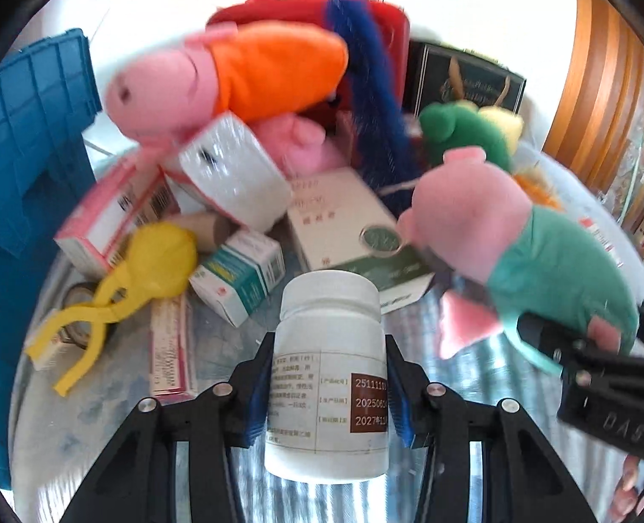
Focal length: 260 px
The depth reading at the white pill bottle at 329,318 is 9.3 cm.
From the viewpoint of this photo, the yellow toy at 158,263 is 17.0 cm away.
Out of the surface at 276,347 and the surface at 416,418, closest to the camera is the surface at 416,418.
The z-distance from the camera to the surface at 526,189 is 22.2 cm.
